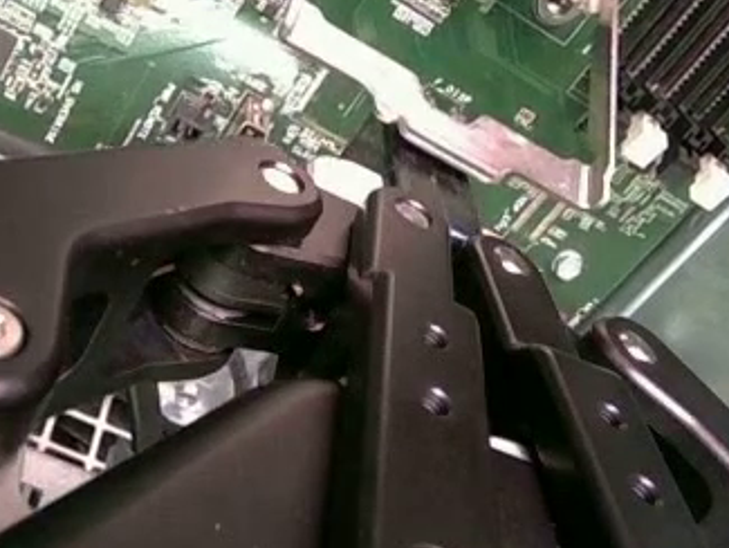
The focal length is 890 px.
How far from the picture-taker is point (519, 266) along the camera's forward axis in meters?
0.136

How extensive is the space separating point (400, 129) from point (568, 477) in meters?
0.078

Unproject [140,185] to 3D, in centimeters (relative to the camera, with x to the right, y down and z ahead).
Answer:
(-2.5, -1.0, 10.0)

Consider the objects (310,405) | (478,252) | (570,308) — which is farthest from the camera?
(570,308)

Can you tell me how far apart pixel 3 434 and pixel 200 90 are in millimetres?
137

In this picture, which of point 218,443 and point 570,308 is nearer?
point 218,443

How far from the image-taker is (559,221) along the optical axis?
22.1 cm

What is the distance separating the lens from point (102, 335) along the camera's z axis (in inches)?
4.01

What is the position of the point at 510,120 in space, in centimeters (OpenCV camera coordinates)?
(3.3, -3.6, 20.4)

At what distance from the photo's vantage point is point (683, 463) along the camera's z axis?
0.114 m

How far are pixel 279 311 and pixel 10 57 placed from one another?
0.110 m

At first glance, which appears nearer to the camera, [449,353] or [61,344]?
[61,344]

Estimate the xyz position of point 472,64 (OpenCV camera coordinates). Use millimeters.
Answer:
(24, -47, 195)

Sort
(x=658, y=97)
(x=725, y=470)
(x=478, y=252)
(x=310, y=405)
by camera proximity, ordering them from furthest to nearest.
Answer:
(x=658, y=97) → (x=478, y=252) → (x=725, y=470) → (x=310, y=405)

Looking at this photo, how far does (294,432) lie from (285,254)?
0.033m

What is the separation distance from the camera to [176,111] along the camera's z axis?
0.649ft

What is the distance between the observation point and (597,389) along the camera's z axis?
0.340 feet

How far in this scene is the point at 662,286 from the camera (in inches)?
8.81

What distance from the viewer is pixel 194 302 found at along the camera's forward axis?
113 mm

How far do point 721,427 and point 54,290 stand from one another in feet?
0.278

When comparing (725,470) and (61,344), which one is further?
(725,470)

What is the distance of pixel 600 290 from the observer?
9.22 inches

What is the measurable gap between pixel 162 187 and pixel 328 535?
0.046m
